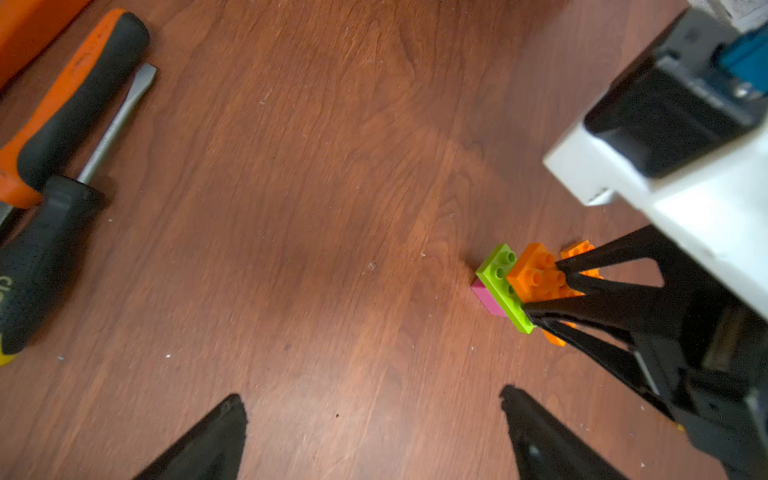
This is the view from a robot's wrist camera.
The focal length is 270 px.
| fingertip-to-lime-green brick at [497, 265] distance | 15.0 centimetres |
